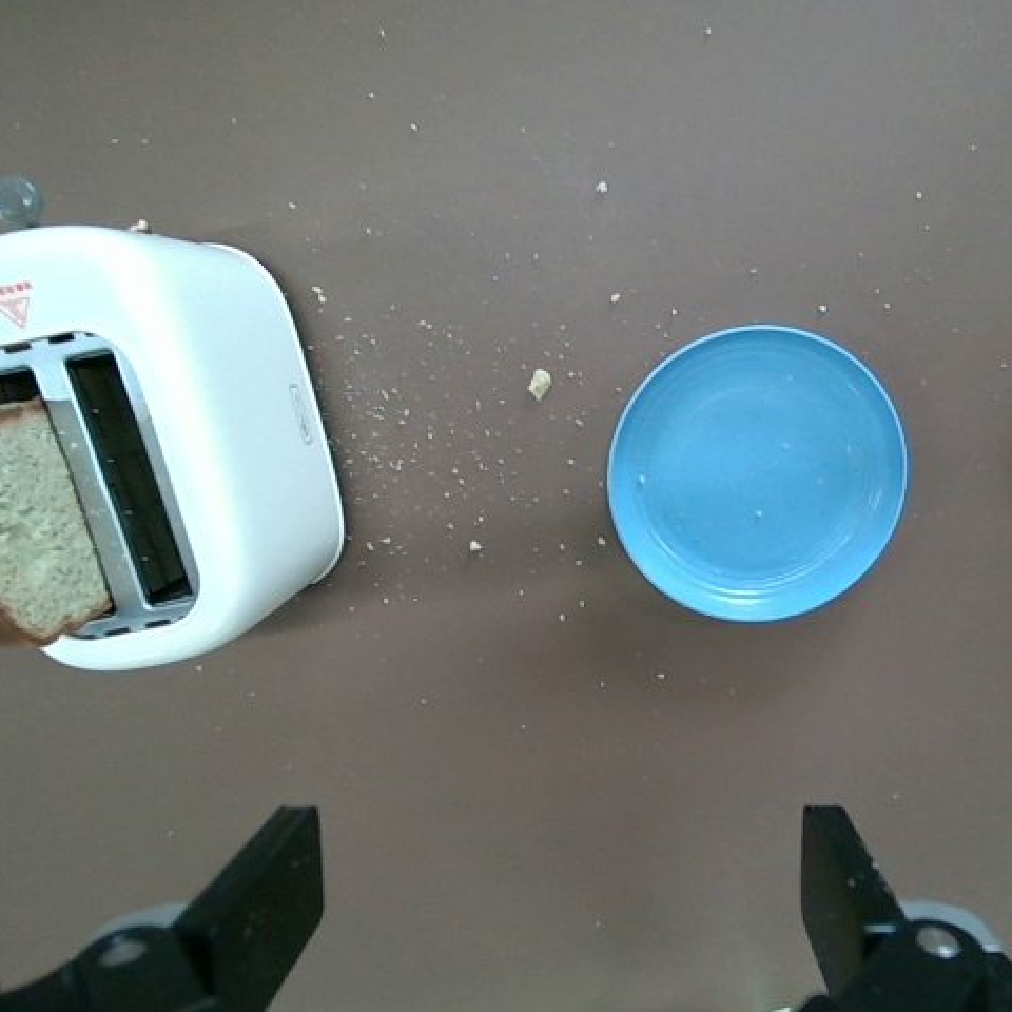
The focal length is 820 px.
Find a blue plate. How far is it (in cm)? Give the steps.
Location: (757, 452)
Edge pixels: (622, 541), (893, 405)
Span in the image = √((893 - 622)² + (541 - 405)²) = 303 px
True span ≈ 19.7 cm
Distance from the camera = focal length × true span / span in the image = 820 × 19.7 / 303 = 53.3 cm
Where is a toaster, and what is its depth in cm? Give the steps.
Location: (157, 346)
Edge pixels: (75, 227), (193, 656)
Span in the image = √((193 - 75)² + (656 - 227)²) = 445 px
True span ≈ 21.5 cm
Distance from the camera = focal length × true span / span in the image = 820 × 21.5 / 445 = 39.6 cm
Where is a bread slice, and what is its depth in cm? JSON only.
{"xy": [15, 559], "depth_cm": 36.2}
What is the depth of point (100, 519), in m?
0.41
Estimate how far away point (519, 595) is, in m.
0.58
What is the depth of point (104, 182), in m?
0.52
